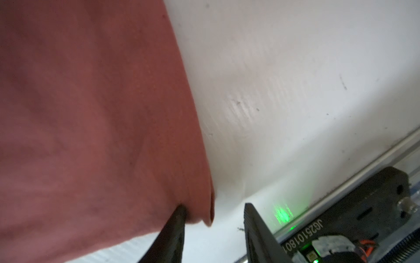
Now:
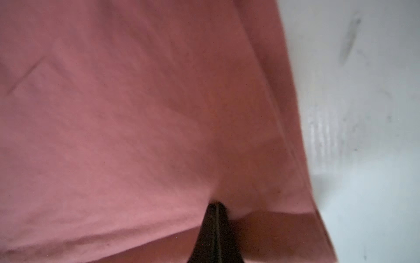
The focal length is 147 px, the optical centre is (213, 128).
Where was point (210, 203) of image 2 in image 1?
moved
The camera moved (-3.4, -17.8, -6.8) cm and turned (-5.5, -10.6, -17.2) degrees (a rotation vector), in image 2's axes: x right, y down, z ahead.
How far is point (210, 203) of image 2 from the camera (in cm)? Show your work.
Match in image 1: it moved, so can't triangulate
Depth by eye: about 9.2 cm
